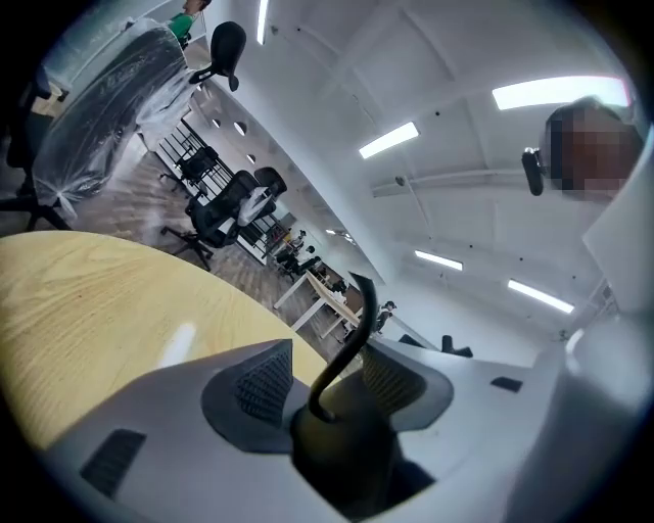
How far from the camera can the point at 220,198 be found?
1130 millimetres

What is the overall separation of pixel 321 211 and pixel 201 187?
4.692 meters

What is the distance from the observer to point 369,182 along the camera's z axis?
4.035 meters

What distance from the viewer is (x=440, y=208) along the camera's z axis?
110.05 inches

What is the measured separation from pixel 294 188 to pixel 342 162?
2.479 metres

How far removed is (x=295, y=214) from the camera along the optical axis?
5.641m

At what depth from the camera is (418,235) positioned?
3.947 metres

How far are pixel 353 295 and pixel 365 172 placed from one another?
15.024ft

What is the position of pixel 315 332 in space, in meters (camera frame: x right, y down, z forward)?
(-0.276, 1.347, 2.850)

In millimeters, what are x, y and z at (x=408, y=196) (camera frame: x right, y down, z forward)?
(1888, -1611, 3293)

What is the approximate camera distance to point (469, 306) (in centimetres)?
314.9

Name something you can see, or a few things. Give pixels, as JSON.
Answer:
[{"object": "spout", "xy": [369, 308]}]

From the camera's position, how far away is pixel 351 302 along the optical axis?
612.2cm

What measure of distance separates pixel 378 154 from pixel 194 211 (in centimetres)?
372.8

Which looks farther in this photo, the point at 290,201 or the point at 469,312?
the point at 290,201

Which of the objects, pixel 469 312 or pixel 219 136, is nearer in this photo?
pixel 469 312

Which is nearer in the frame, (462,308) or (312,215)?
(462,308)

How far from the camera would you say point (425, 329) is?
3.617 metres
